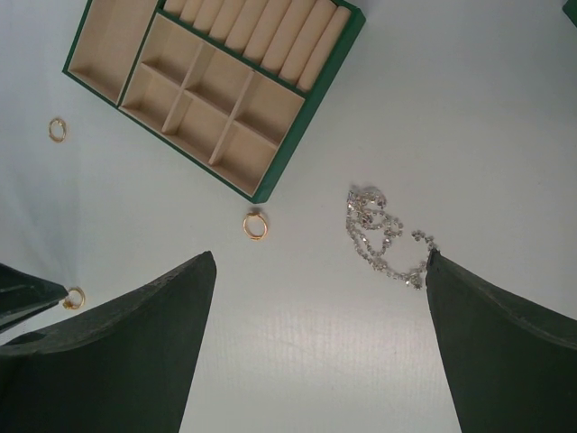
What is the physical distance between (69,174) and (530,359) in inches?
16.57

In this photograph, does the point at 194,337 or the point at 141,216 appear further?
the point at 141,216

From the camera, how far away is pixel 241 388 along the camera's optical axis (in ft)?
1.143

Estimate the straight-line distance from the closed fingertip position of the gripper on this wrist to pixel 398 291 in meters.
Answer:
0.159

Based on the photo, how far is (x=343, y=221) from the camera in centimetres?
29.6

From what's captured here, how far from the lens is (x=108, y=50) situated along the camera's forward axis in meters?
0.349

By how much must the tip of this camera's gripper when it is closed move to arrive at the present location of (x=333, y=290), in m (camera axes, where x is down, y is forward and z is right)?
(0.041, 0.156, 0.024)

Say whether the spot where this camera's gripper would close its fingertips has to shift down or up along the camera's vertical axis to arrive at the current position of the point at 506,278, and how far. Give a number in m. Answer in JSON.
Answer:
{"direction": "down", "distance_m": 0.026}

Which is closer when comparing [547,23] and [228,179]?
[547,23]

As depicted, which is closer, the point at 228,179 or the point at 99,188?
the point at 228,179

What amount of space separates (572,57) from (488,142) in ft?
0.233

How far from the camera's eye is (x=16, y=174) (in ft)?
1.389

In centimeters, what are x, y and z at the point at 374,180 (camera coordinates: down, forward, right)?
(-2.6, 28.3, 6.4)

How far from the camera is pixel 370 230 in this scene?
0.288 m

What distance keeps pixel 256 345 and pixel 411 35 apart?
0.892 ft

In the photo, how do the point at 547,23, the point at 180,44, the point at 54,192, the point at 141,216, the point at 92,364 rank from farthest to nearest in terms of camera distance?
the point at 54,192 → the point at 141,216 → the point at 180,44 → the point at 547,23 → the point at 92,364

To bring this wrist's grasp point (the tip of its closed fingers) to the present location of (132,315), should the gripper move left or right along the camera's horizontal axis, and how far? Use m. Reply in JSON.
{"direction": "left", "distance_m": 0.047}

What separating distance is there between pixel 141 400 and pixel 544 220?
0.843ft

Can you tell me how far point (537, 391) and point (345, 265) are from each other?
23.0 cm

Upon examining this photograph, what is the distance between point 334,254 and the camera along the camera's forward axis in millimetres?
301

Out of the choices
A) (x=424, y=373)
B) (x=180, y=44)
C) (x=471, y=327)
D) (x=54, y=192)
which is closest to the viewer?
(x=471, y=327)

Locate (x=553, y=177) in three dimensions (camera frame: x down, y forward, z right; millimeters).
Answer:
(-26, 239, 173)

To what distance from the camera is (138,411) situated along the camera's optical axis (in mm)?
91

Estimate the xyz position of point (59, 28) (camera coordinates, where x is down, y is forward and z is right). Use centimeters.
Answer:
(-17.5, 38.0, -21.2)

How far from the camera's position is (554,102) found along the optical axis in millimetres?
234

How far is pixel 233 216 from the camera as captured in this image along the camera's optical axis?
1.088ft

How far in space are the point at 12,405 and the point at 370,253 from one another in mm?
254
